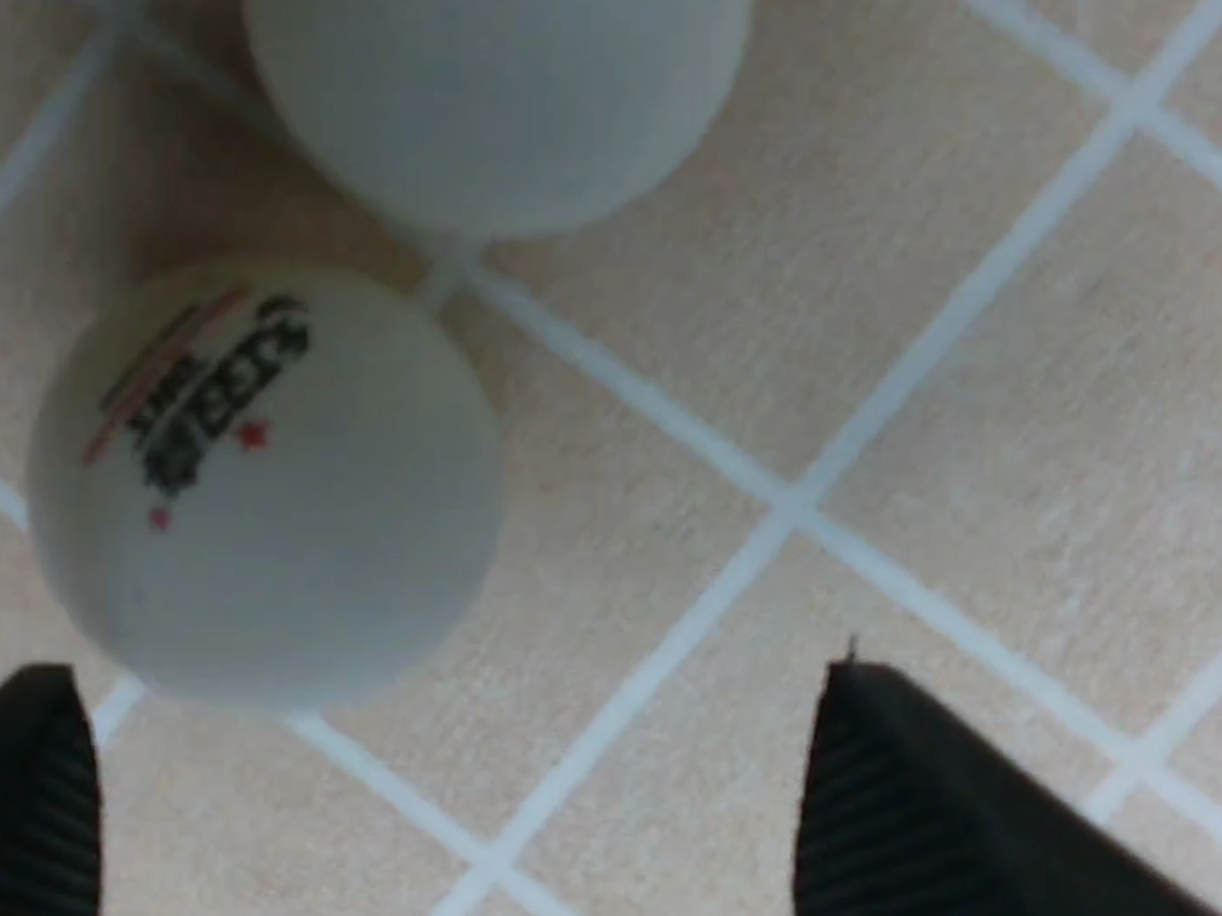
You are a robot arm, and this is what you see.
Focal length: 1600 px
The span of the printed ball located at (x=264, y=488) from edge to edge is 4 centimetres.
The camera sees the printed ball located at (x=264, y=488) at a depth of 12 centimetres.
